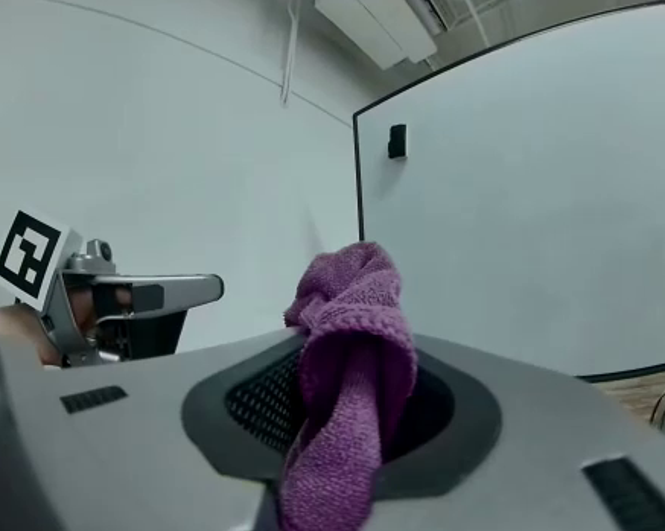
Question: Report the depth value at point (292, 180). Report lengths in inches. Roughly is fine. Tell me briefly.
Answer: Point (292, 180) appears at a camera distance of 42 in.

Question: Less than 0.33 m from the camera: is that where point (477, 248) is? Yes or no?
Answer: No.

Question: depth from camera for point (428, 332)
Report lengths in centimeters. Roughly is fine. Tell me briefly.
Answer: Looking through the camera, point (428, 332) is about 58 cm away.

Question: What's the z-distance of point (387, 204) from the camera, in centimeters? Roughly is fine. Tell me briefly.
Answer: From the lens, point (387, 204) is about 67 cm away.

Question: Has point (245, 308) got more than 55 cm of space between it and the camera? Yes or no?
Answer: Yes.

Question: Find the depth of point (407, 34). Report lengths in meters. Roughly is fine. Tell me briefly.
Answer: Point (407, 34) appears at a camera distance of 1.13 m.

